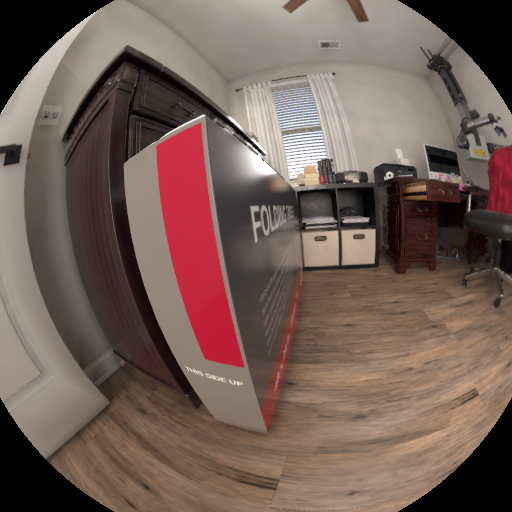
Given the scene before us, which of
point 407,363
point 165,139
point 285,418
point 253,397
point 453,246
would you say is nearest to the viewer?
point 165,139

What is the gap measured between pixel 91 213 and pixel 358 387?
955mm

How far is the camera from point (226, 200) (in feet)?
0.655

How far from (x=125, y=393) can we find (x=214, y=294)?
73.2 cm

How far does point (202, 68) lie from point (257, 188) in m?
2.308

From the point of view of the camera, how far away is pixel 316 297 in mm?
1067

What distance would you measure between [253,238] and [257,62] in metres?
2.779

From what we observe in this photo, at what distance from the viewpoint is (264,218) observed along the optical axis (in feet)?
1.169

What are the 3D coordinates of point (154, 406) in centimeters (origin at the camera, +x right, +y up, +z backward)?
(-36.6, -54.2, -39.3)

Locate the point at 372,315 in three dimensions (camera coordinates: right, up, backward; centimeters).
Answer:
(61.6, -31.5, -75.5)

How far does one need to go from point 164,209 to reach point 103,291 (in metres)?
0.422

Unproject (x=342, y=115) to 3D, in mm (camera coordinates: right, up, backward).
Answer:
(1016, 1650, -1428)

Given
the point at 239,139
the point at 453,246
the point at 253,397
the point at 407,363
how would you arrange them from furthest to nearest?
the point at 453,246 > the point at 407,363 > the point at 253,397 > the point at 239,139

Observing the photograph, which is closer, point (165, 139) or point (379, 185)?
point (165, 139)

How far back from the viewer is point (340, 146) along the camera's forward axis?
1.586 metres

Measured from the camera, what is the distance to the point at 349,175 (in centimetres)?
130.7

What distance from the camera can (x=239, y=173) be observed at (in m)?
0.240

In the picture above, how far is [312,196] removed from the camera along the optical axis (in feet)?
5.571

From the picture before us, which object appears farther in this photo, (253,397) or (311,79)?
(311,79)

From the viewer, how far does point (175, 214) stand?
195mm

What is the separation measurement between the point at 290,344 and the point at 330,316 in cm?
31.7

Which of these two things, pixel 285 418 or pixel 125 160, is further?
pixel 285 418

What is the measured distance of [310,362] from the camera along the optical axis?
1.899ft
